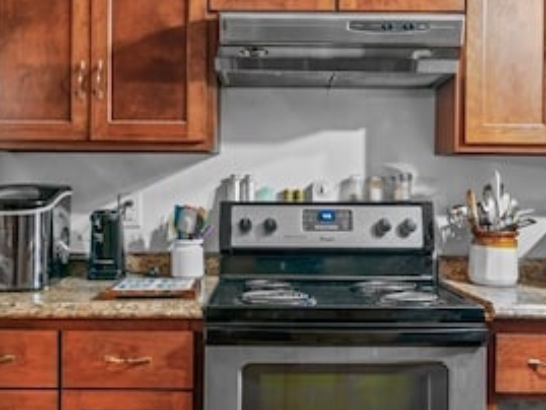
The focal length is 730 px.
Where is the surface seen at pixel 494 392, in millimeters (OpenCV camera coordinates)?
(608, 514, 2017)

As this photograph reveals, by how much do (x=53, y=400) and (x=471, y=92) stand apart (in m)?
1.53

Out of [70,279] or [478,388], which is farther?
[70,279]

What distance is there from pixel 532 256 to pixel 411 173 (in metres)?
0.54

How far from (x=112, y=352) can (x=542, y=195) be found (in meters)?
1.60

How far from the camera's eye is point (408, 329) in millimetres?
1945

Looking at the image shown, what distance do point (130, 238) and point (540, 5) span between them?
1.58m

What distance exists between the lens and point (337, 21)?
2081 millimetres

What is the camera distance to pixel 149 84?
231 centimetres

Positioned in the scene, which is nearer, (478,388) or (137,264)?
(478,388)

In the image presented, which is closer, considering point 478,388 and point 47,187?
point 478,388

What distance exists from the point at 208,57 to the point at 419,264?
0.99 meters

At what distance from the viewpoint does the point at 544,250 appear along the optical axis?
8.65 ft

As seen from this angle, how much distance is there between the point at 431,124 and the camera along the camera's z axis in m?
2.62

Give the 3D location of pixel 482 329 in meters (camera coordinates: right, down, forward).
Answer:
(0.56, 0.33, 1.95)

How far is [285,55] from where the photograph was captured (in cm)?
216

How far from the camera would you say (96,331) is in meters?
1.97

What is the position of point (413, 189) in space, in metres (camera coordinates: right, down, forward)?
(0.50, -0.06, 2.62)

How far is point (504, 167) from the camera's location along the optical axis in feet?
8.60

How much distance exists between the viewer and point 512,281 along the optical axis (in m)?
2.41

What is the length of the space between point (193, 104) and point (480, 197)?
106 cm
